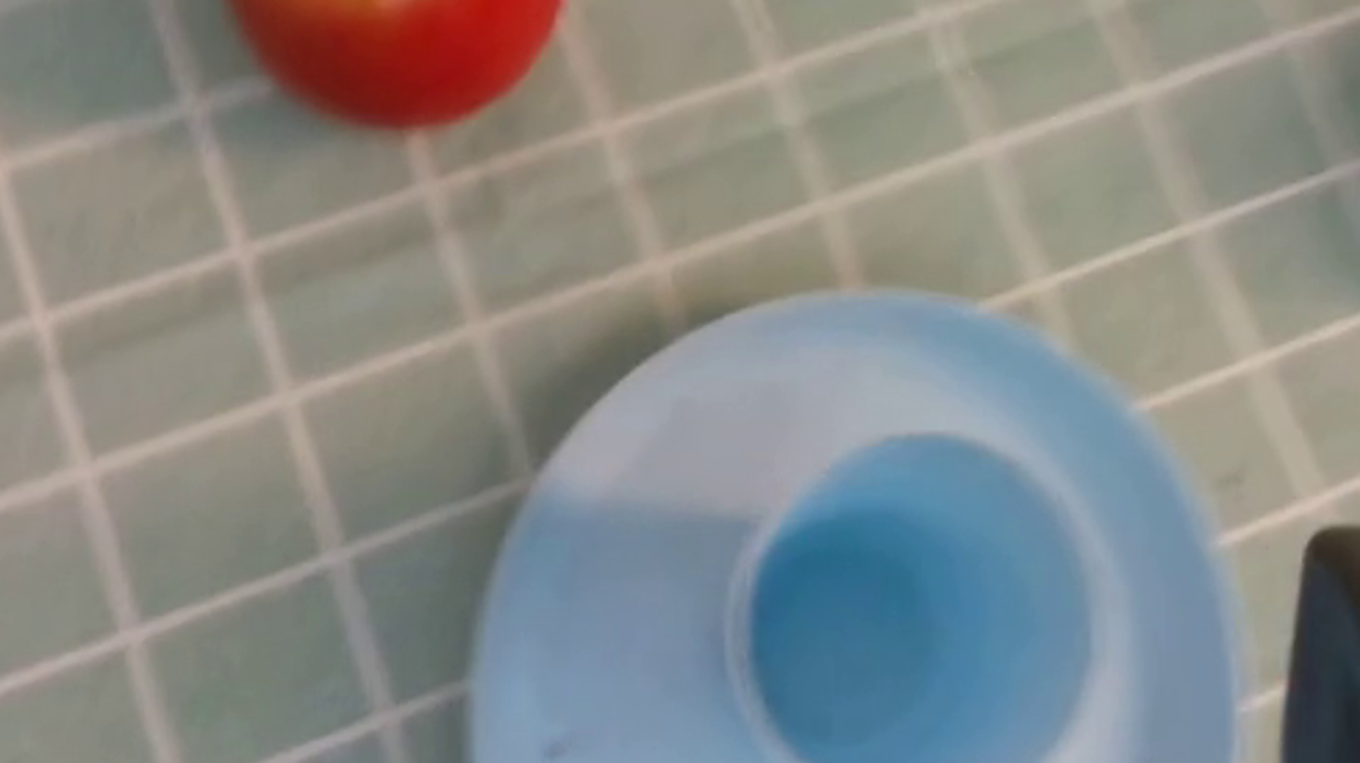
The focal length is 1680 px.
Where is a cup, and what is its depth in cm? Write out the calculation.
Position in the image: (917, 628)
Opposite edges: (799, 754), (1048, 505)
Span in pixels = sqrt((1048 - 799)**2 + (754 - 505)**2) = 352 px
Physical span ~ 8.9 cm
Distance = focal length * physical span / span in pixels = 1680 * 8.9 / 352 = 42.5 cm
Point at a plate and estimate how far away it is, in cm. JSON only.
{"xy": [600, 656], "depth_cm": 43.3}
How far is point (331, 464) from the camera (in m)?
0.443
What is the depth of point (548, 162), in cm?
47.5
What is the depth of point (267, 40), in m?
0.419
